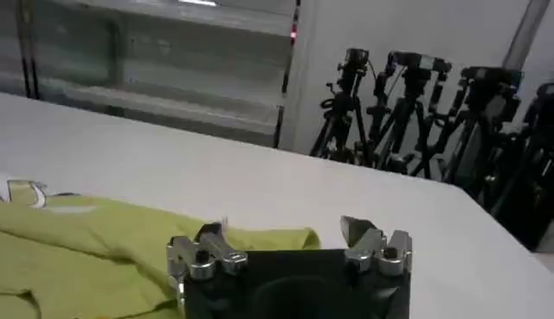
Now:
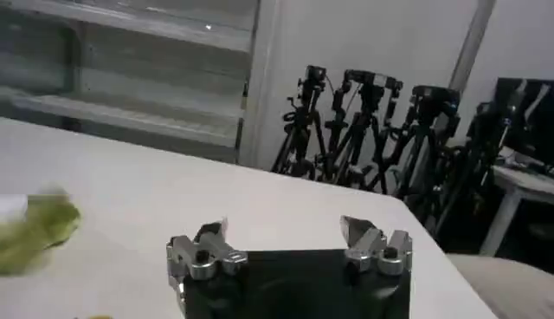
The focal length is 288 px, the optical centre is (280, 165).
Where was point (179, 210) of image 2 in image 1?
[234, 194]
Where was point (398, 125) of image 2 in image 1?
[445, 110]
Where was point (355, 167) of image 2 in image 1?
[396, 155]
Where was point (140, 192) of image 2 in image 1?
[194, 175]
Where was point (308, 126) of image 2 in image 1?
[349, 113]
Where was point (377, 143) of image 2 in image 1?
[421, 130]
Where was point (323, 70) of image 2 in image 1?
[366, 53]
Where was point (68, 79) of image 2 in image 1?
[114, 71]
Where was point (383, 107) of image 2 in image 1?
[428, 92]
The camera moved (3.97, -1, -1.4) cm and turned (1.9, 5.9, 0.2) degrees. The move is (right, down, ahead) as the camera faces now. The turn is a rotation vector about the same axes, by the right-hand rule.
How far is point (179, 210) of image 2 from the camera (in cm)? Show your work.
Match in image 1: (234, 194)
Lens distortion: small
With the camera's turn undone = (234, 194) rotated by (-1.9, -5.9, -0.2) degrees = (203, 205)
Disparity in x = 203 - 179 = 24 px
Pixels from centre = 203 - 280 = -77 px
Depth = (focal length * move right - pixels from centre * move ahead) / disparity = (288 * 3.97 - (-77) * (-1.4)) / 24 = (1143.36 - 107.8) / 24 = 1035.56 / 24 = 43.1 cm
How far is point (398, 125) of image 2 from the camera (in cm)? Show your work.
Match in image 1: (445, 110)
Lens distortion: small
With the camera's turn undone = (445, 110) rotated by (-1.9, -5.9, -0.2) degrees = (407, 122)
Disparity in x = 407 - 398 = 9 px, too small to triangulate
Depth by eye: about 153.1 cm
